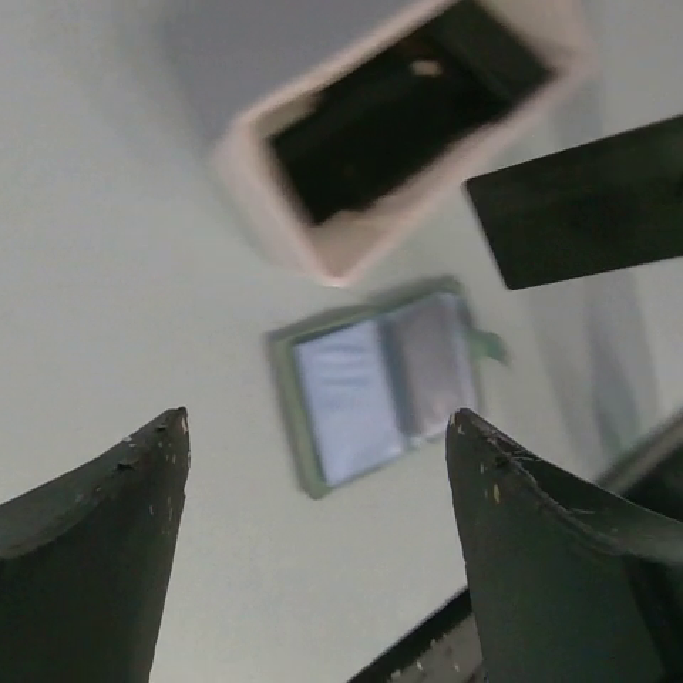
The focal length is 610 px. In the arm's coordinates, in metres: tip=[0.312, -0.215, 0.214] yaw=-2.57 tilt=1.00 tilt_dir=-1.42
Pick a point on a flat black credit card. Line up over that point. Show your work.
Flat black credit card: at (605, 192)
Going straight down, the gripper lands at: (117, 381)
Error right in the picture ≈ 0.112 m
Error up in the picture ≈ 0.068 m
Picture right, in the arm's axes = (cos(yaw), sin(yaw)) = (cos(-2.57), sin(-2.57)) = (-0.841, -0.541)
Picture up, in the arm's axes = (-sin(yaw), cos(yaw)) = (0.541, -0.841)
Move = error right * picture right + error up * picture up = 0.112 * (-0.841, -0.541) + 0.068 * (0.541, -0.841) = (-0.057, -0.118) m
Goal = tip + move = (0.312, -0.215) + (-0.057, -0.118) = (0.255, -0.333) m
Distance to move = sqrt((-0.057)^2 + (-0.118)^2) = 0.131 m
Lined up before the move (within 0.02 m)? 0.131 >= 0.02, so no
